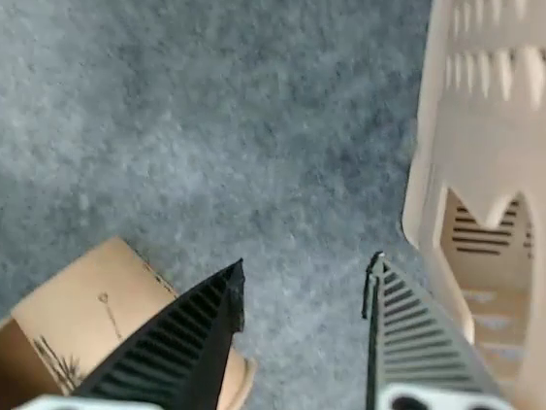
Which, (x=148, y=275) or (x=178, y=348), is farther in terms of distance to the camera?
(x=148, y=275)

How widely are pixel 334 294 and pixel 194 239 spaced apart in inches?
2.88

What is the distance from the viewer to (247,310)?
221mm

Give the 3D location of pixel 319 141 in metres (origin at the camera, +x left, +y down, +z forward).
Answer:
(-0.020, -0.028, 0.193)

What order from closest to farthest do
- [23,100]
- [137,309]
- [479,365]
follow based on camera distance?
[479,365] < [137,309] < [23,100]

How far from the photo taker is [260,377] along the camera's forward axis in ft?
0.761

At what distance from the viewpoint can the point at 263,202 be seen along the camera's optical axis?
20.3 centimetres

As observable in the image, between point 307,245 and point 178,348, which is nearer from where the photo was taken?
point 178,348

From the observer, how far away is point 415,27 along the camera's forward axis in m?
0.176

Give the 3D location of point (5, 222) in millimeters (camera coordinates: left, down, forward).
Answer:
(132, 9, 216)

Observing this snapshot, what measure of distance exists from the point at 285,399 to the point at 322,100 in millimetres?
157

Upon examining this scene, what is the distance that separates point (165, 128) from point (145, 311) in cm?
8.0

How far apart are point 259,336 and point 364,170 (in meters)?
0.100

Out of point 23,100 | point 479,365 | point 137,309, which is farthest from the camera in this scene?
point 23,100

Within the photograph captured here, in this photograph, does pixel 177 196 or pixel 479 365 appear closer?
pixel 479 365

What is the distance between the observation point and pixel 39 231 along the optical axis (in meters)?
0.216

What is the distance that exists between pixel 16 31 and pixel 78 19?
0.029 m

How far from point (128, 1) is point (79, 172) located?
7.9cm

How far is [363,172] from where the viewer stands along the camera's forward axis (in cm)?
19.5

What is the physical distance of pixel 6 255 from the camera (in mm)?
221

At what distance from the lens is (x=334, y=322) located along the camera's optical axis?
21.9cm

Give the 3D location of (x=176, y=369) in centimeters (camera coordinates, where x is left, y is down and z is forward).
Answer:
(2.0, 3.4, 9.0)

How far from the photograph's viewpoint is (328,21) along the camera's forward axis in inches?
7.02
